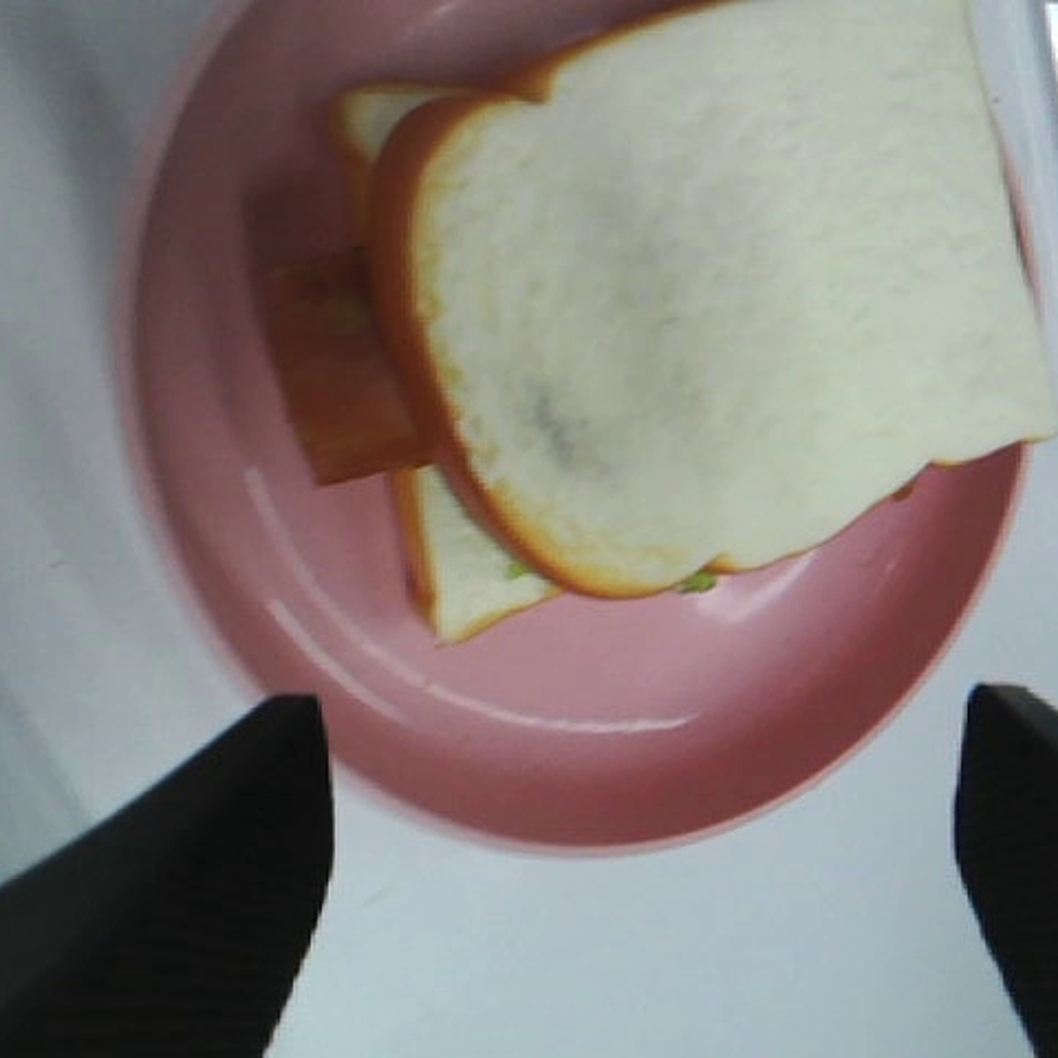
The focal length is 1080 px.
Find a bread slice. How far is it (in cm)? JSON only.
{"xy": [702, 292], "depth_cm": 19.3}
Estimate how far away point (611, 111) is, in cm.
18.2
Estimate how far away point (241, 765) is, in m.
0.10
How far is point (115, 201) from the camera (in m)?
0.20
